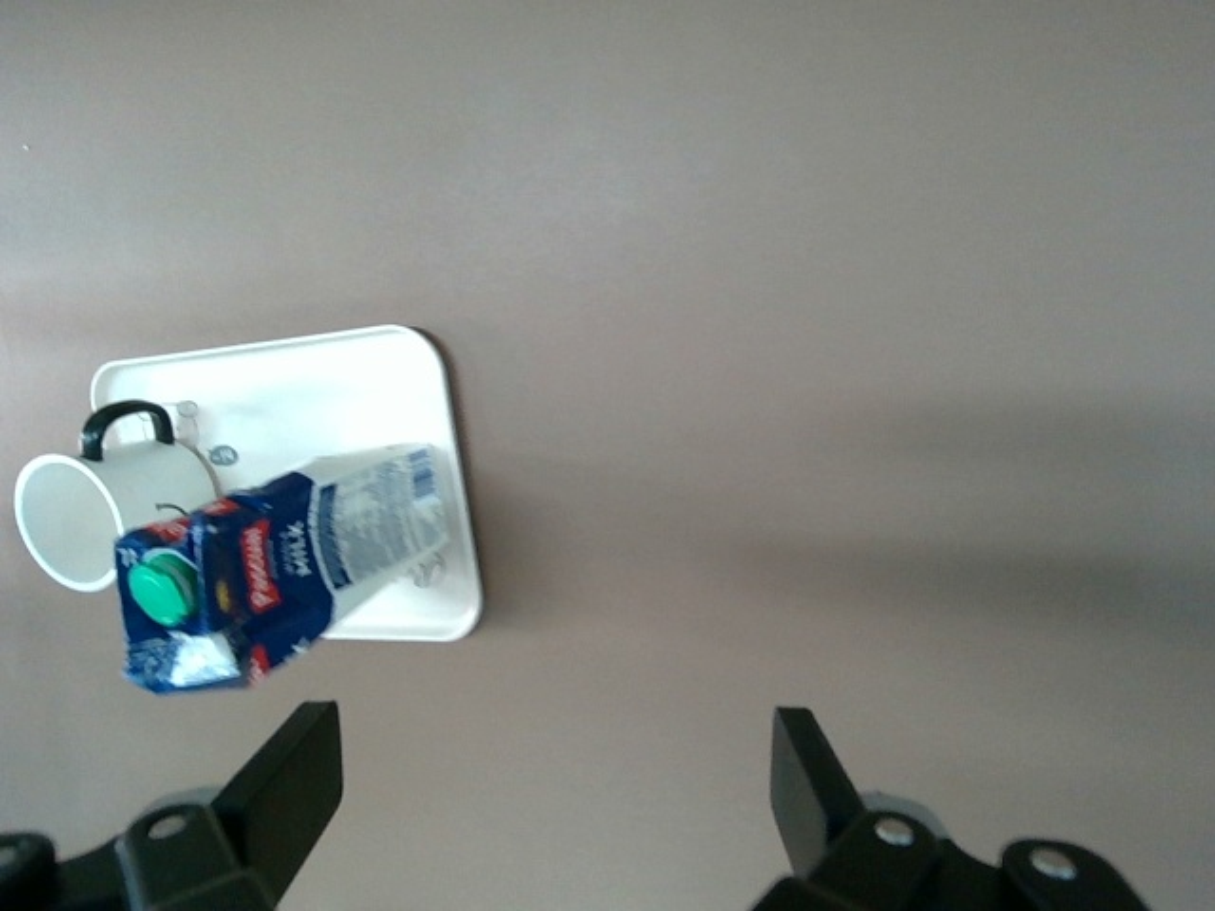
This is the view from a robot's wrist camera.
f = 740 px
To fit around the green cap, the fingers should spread 31 mm.
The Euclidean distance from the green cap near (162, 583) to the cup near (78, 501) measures 282 mm.
